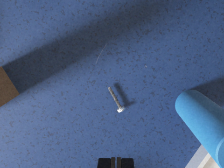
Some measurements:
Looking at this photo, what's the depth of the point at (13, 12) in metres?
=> The point at (13, 12) sits about 0.18 m away.
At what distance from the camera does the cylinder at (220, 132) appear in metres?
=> That's 0.12 m.
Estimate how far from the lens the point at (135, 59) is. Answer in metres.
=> That's 0.19 m.
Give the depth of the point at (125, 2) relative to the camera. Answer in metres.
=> I'd say 0.18 m.
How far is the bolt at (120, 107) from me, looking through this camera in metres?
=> About 0.20 m from the camera.
